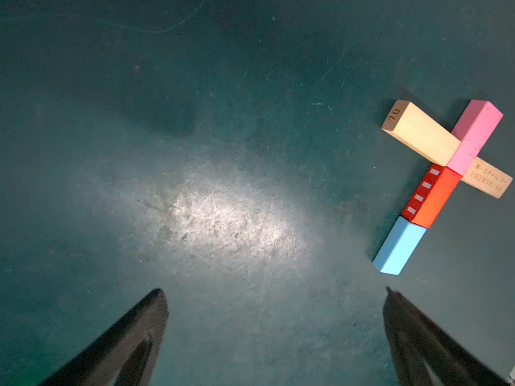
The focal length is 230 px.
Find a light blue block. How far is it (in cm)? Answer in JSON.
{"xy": [406, 233], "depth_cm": 21.9}
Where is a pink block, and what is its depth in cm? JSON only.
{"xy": [478, 120], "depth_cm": 19.2}
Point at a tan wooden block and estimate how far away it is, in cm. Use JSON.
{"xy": [409, 125], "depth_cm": 17.7}
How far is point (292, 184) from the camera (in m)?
0.182
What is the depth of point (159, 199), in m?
0.159
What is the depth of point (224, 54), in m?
0.139
